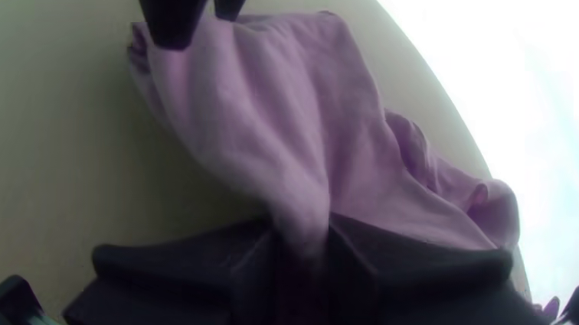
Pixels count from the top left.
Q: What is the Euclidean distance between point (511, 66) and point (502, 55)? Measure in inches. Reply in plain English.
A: Approximately 0.9 inches.
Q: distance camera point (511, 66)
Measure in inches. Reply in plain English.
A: I'd estimate 10.8 inches.
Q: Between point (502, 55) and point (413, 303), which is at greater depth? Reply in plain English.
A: Point (502, 55) is deeper.
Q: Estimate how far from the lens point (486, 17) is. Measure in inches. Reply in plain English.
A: 10.9 inches, roughly.
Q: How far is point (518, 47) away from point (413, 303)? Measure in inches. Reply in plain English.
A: About 17.3 inches.
